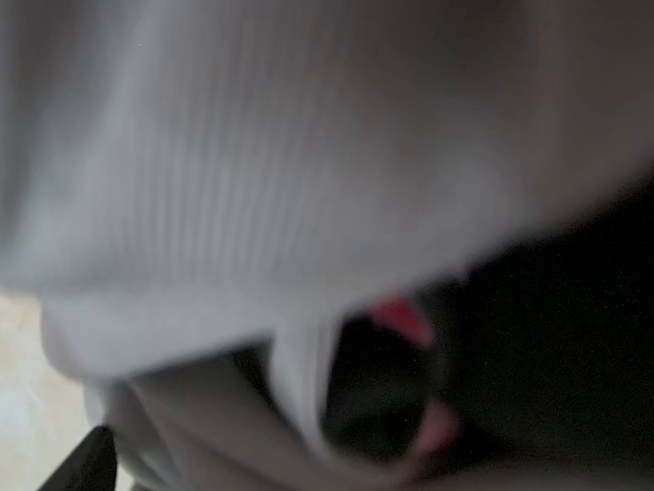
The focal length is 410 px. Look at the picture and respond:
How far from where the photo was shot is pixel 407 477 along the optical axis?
65mm

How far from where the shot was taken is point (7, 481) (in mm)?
147

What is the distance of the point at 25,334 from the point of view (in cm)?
14.7

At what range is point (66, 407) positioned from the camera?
0.142 m

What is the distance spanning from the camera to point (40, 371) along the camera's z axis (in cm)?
14.5

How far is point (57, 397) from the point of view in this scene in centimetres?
14.3
